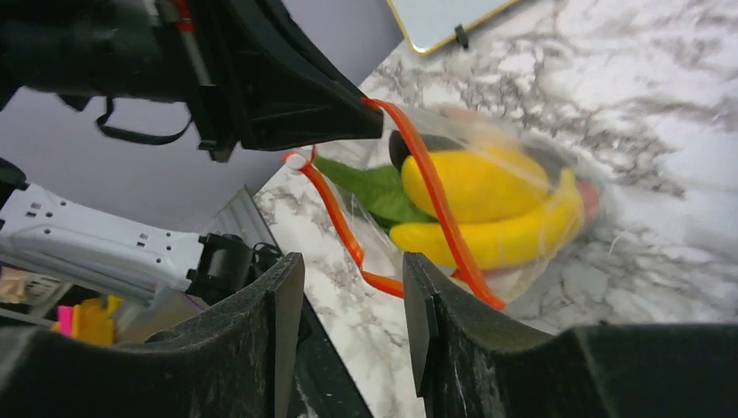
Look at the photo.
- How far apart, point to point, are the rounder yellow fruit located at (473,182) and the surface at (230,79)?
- ~0.161 metres
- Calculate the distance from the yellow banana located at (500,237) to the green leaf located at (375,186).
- ~0.093 metres
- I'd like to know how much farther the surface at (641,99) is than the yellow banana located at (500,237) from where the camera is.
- ~0.164 metres
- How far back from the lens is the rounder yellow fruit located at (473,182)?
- ~0.258 metres
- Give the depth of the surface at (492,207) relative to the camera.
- ~0.266 metres
